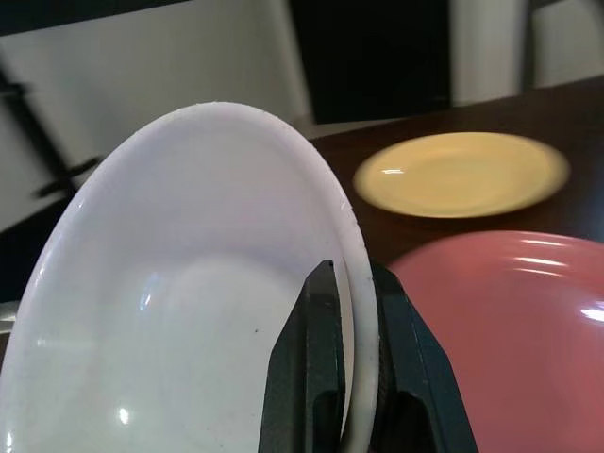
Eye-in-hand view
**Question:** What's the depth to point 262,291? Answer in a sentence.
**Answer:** I'd say 14 centimetres.

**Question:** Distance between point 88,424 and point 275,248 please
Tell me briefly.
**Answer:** 9 centimetres

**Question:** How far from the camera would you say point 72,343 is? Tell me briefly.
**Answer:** Looks like 14 centimetres.

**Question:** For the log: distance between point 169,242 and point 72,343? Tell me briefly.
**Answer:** ~5 centimetres

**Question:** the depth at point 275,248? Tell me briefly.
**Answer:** Somewhere near 13 centimetres.

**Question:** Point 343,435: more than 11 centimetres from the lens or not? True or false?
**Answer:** False

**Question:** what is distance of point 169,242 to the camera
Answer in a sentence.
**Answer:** That's 15 centimetres.

